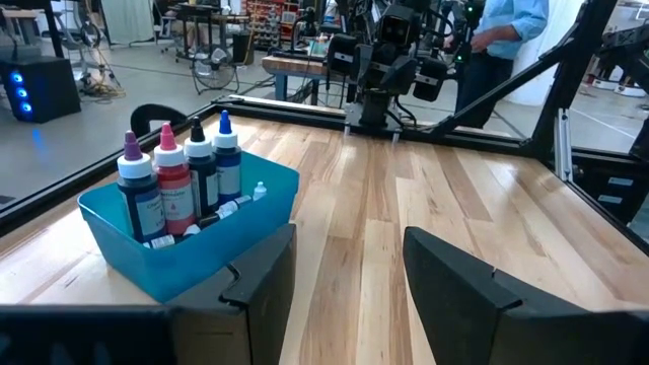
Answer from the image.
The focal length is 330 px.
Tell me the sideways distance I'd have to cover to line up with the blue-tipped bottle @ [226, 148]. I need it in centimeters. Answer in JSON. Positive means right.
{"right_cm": -12.8}

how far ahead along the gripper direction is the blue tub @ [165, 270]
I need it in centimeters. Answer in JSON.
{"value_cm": 11.8}

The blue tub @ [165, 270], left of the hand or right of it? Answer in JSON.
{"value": "left"}

